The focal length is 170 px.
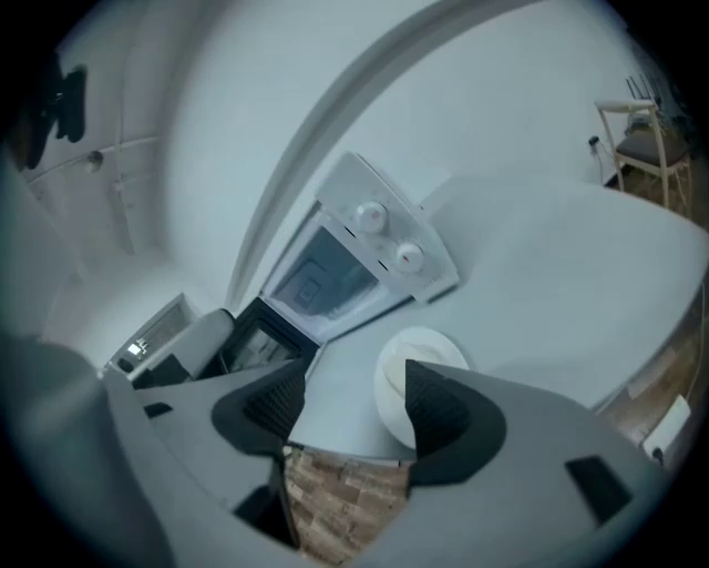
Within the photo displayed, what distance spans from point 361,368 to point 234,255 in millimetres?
1470

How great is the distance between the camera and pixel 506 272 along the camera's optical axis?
18.9 cm

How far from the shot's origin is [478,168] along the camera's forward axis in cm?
64.7

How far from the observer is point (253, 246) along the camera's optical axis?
1.329 metres

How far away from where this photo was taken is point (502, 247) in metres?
0.219

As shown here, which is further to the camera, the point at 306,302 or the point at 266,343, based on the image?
the point at 306,302

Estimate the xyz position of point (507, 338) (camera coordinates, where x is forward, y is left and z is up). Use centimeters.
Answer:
(14.0, -16.6, -6.2)

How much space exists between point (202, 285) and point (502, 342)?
2645 mm

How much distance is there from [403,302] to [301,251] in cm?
23.2

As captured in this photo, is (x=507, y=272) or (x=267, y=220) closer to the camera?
(x=507, y=272)

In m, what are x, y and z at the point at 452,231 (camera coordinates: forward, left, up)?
(0.381, -0.247, 0.129)

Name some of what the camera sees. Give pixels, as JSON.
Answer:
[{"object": "plate", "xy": [388, 406]}]

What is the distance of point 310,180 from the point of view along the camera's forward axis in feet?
2.984

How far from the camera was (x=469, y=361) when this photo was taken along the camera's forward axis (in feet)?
0.534

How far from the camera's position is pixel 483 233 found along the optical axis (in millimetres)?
279

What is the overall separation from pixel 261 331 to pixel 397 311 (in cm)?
34.1

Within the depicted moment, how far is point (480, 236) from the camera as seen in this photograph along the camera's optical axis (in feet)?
0.925

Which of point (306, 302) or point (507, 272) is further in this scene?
point (306, 302)
